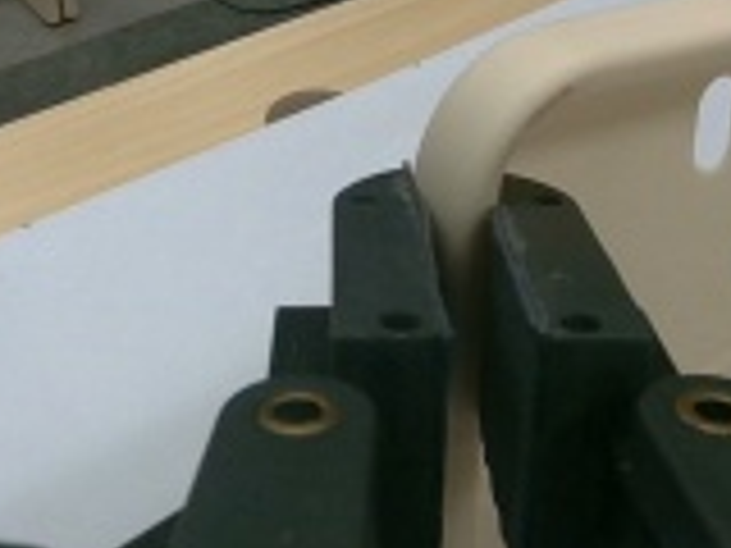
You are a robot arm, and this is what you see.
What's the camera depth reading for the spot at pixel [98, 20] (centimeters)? The camera is 179.7 centimeters from the spot at pixel [98, 20].
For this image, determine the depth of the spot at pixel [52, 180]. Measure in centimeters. The depth is 44.6 centimeters.
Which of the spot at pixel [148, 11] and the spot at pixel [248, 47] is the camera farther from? That would be the spot at pixel [148, 11].
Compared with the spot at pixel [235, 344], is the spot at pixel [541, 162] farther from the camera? No
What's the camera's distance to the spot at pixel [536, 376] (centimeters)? The camera is 7.7 centimeters from the spot at pixel [536, 376].
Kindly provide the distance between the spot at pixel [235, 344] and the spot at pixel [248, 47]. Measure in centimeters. My estimate is 23.2 centimeters.
